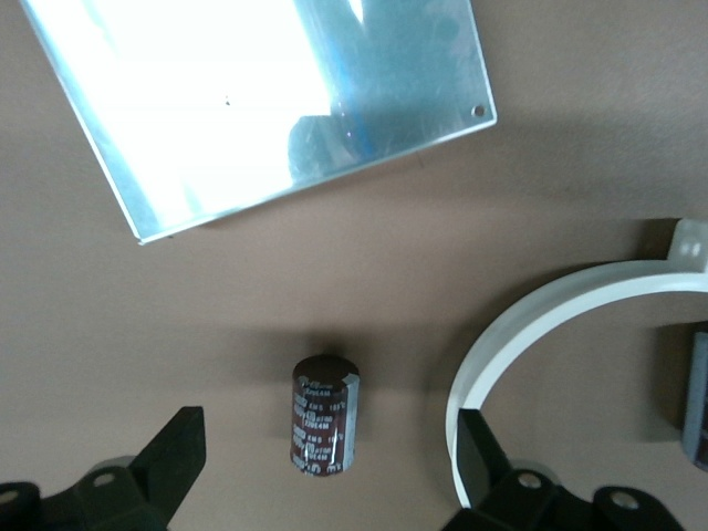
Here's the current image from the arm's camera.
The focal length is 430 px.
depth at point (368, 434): 218 millimetres
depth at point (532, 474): 105 millimetres
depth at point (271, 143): 139 millimetres
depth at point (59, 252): 197 millimetres
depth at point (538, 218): 180 millimetres
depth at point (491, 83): 166 millimetres
